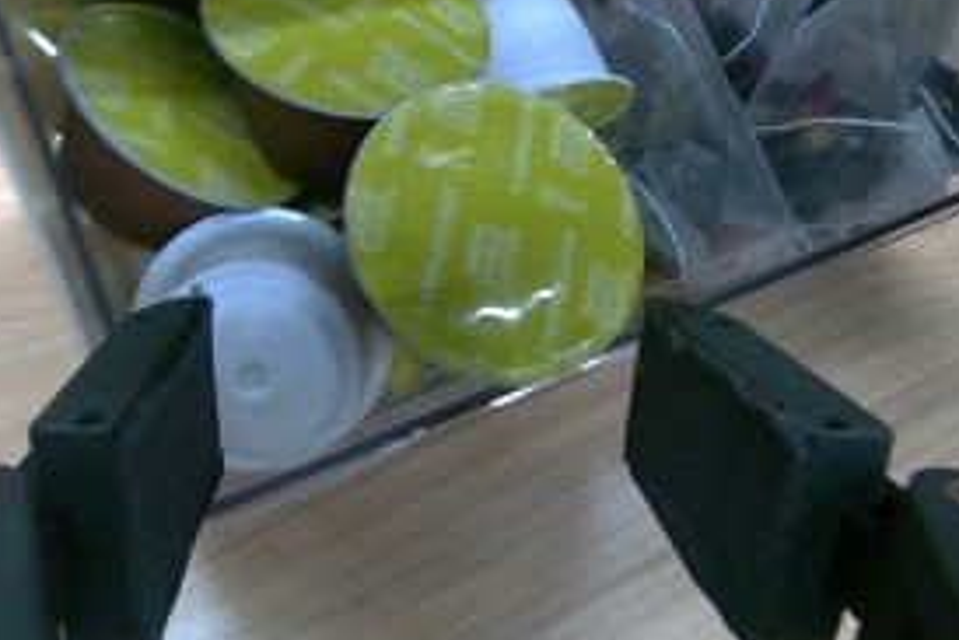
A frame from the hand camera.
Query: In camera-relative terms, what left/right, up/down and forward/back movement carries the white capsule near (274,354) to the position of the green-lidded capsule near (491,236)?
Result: Right 3.5 centimetres, up 1.9 centimetres, forward 0.2 centimetres.
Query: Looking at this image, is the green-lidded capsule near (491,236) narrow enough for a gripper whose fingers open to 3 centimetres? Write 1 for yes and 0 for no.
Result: 0
